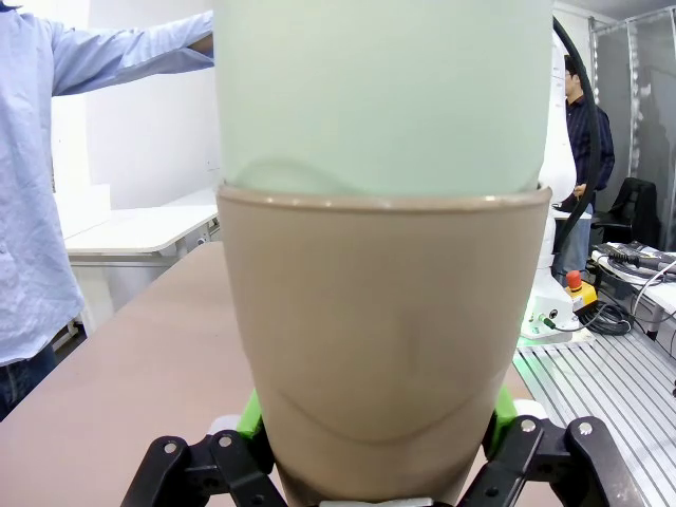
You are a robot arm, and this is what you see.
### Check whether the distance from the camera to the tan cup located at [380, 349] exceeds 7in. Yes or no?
no

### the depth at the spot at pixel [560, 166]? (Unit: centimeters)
roughly 60.5cm

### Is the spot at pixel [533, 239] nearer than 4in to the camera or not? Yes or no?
yes

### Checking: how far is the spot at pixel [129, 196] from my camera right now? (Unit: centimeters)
roughly 197.0cm

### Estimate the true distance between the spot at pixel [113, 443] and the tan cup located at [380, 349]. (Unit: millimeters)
roughly 367mm

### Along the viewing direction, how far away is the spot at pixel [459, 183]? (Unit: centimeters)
roughly 6.1cm

